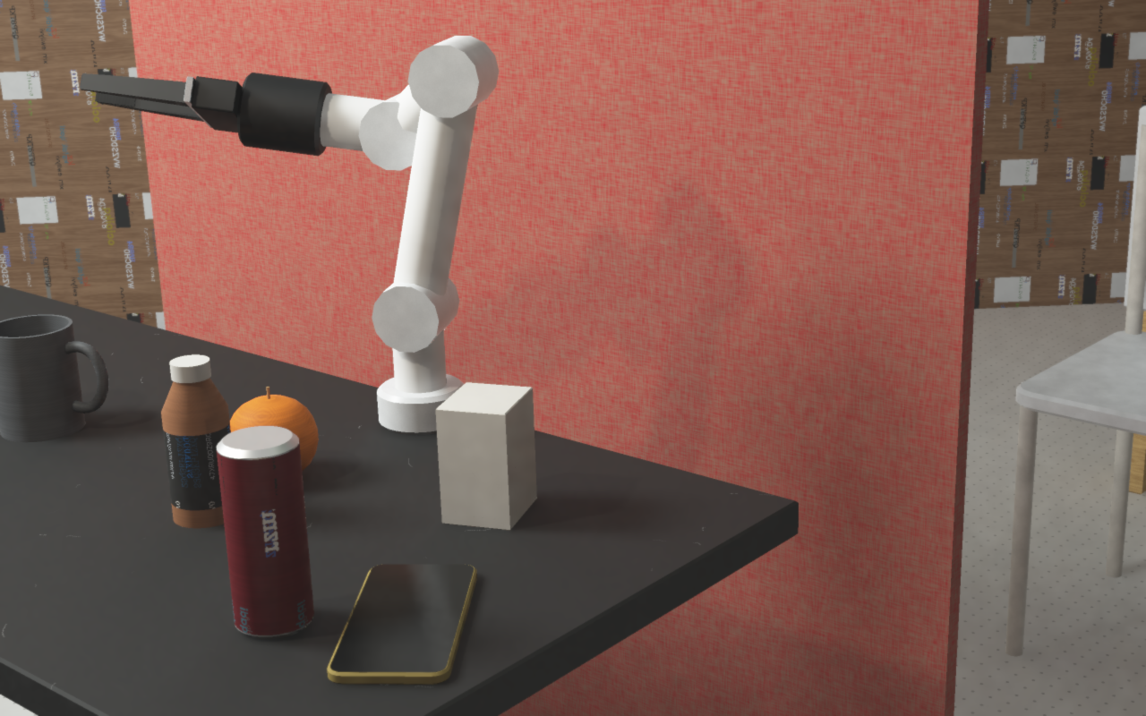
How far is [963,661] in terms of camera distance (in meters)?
2.609

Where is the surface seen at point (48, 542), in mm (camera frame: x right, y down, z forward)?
(-400, 141, 1217)

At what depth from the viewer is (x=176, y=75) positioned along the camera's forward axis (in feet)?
6.703

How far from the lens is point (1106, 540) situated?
3042 millimetres

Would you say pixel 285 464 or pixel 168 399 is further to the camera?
pixel 168 399

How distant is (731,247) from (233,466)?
666mm

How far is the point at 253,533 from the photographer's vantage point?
40.48 inches

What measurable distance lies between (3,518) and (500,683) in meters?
0.488

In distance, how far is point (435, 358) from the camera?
141.7 cm

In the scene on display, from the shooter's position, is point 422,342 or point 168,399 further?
point 422,342

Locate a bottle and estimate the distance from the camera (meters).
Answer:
(194, 442), 1.213 meters

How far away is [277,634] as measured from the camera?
1.051 m

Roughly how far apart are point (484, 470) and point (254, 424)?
211 millimetres

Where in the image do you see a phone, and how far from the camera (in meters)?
[405, 626], 1.051 meters

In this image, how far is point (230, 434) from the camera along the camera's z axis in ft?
3.424

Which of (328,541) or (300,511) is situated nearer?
(300,511)

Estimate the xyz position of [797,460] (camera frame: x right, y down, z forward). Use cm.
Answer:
(21.9, 10.0, 155.5)

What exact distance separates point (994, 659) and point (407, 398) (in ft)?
5.044

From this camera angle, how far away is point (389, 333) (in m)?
1.397
